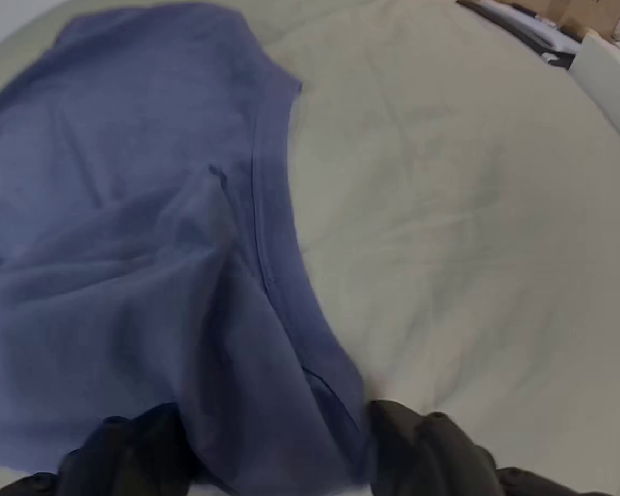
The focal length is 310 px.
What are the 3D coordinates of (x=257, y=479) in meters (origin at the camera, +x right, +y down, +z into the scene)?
(-0.018, 0.087, 0.092)

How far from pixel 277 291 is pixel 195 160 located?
88 mm

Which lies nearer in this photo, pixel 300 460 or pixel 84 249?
pixel 300 460

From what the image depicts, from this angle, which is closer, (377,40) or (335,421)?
(335,421)

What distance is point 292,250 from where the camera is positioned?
0.126 m

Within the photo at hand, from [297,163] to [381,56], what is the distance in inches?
5.08

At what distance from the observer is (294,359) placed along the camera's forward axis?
0.112m

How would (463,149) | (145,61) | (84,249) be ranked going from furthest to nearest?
(145,61), (463,149), (84,249)

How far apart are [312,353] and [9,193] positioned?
0.230 metres

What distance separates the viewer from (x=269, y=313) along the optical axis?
0.388ft

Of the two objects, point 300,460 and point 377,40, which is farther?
point 377,40

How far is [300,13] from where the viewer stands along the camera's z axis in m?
0.234

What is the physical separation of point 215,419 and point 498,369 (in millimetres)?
114

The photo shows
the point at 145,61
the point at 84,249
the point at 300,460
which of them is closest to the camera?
the point at 300,460

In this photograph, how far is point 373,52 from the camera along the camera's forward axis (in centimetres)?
20.0

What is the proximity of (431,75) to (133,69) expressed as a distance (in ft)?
0.743

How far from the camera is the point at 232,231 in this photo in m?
0.133

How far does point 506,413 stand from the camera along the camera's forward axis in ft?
0.314

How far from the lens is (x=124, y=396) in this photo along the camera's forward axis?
104 mm

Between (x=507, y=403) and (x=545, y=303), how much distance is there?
0.169ft

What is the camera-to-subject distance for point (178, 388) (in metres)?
0.099

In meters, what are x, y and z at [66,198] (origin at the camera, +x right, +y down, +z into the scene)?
(-0.144, -0.034, 0.144)

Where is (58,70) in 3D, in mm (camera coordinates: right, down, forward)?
(-223, -174, 188)
